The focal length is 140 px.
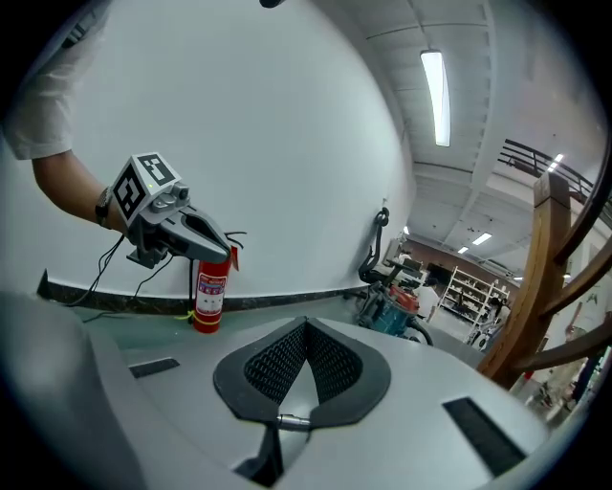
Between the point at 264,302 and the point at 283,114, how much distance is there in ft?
3.62

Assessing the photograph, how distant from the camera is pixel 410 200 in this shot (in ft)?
9.20

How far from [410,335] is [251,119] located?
77.74 inches

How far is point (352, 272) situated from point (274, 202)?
53.73 inches

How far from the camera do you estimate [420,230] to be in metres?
5.10

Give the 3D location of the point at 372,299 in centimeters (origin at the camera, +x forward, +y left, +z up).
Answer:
(115.7, -56.9, -45.4)

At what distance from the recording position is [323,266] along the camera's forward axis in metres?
1.25

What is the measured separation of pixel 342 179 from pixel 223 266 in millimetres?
977

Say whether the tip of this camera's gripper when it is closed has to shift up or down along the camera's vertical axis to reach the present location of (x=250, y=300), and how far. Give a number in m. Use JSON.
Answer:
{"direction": "down", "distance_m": 0.281}

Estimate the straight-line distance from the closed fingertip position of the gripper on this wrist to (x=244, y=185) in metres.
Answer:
0.65

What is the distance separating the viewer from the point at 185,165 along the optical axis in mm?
404

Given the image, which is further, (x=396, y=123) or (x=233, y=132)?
(x=396, y=123)

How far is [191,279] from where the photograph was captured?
50.7cm

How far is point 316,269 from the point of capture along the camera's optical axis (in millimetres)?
1196

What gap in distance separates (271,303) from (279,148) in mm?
953

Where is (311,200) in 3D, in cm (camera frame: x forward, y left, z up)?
(88.8, -2.6, 29.4)

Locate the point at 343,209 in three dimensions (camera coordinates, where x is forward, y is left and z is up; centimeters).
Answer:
(115.2, -30.3, 31.3)

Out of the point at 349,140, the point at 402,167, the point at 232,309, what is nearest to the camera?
the point at 232,309

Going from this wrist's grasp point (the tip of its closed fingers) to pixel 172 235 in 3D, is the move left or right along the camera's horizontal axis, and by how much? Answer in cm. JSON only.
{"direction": "left", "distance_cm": 16.6}

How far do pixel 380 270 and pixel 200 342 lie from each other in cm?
154.5

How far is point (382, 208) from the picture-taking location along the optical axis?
5.597 ft

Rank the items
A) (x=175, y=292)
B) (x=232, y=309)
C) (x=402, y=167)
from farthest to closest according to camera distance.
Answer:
(x=402, y=167)
(x=232, y=309)
(x=175, y=292)

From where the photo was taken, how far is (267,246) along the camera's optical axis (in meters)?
0.79

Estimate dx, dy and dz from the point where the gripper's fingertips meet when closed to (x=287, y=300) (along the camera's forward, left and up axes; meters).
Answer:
(0.962, 0.145, -0.363)

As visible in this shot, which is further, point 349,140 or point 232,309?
point 349,140

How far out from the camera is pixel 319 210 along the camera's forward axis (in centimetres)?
97.2

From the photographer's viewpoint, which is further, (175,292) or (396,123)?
(396,123)
